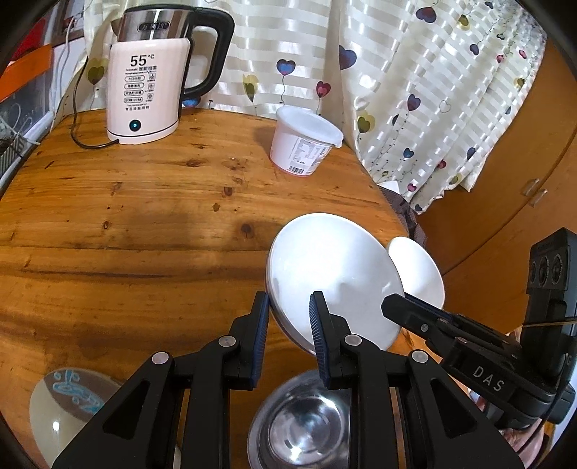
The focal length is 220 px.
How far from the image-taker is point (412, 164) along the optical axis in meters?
0.776

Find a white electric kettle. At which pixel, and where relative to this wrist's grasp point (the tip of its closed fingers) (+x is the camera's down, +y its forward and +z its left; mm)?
(148, 90), offset (-256, 90, 203)

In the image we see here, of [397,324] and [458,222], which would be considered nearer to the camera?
[397,324]

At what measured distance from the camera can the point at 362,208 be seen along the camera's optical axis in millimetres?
387

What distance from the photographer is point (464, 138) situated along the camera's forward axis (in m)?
0.571

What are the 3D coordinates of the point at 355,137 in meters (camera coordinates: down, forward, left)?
(-0.271, 0.516, -0.181)

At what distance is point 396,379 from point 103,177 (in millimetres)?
362

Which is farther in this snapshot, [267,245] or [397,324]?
[267,245]

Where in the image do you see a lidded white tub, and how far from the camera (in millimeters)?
(303,144), 313 millimeters

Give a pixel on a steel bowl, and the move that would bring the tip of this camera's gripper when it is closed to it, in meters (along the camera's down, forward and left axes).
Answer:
[307, 429], offset (0.138, 0.018, -0.019)

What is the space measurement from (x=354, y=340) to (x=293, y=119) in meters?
0.325

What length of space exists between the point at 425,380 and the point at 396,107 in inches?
25.99

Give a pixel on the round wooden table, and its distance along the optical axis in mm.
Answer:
(144, 224), 212 mm

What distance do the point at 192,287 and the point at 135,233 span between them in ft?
0.299

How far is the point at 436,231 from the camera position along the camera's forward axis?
2.832ft

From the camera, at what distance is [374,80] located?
1.277 ft

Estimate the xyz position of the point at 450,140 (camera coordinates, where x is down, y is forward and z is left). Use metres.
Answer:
(-0.386, 0.607, -0.627)

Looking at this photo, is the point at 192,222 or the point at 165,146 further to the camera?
the point at 165,146

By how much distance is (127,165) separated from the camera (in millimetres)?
248

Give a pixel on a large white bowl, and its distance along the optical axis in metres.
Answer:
[332, 274], 0.177 metres

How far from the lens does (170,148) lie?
0.300 metres

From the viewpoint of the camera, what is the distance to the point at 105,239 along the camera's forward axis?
0.181m
